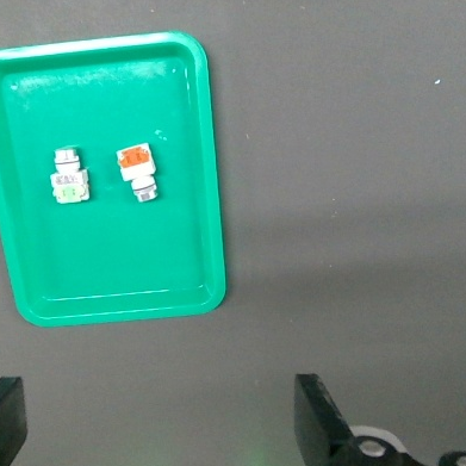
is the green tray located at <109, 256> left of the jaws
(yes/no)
yes
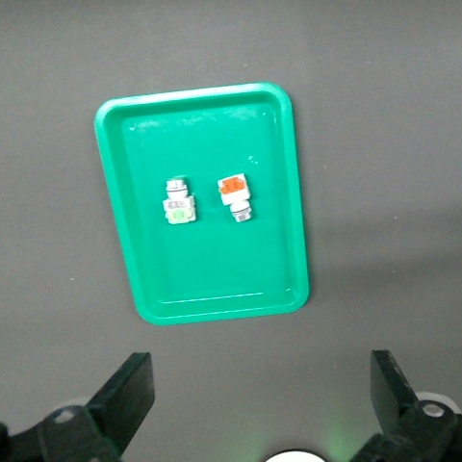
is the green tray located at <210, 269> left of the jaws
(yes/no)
yes
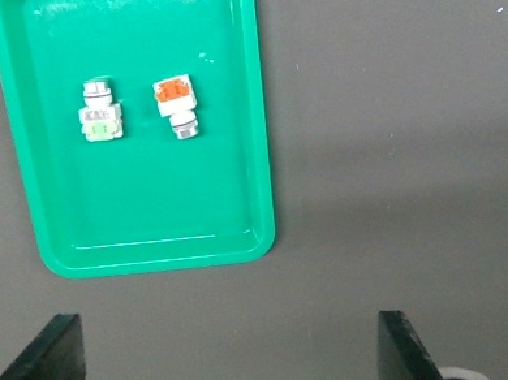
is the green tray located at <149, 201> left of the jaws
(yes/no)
yes
